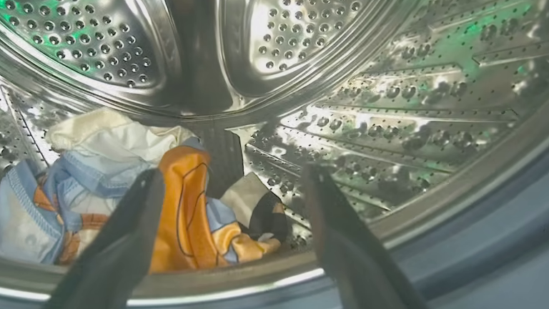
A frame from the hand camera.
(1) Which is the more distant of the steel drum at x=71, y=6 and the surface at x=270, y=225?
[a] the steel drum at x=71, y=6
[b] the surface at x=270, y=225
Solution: [a]
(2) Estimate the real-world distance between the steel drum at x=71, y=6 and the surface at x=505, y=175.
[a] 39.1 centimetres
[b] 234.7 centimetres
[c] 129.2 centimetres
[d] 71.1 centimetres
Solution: [a]
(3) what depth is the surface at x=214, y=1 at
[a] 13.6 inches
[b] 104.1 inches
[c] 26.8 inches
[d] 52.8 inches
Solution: [a]
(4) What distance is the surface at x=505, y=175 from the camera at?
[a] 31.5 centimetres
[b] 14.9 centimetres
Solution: [b]
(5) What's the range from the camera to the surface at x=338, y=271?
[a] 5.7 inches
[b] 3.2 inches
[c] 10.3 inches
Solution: [b]
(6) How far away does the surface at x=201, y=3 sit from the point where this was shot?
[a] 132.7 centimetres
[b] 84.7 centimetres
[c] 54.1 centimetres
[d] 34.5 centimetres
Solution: [d]
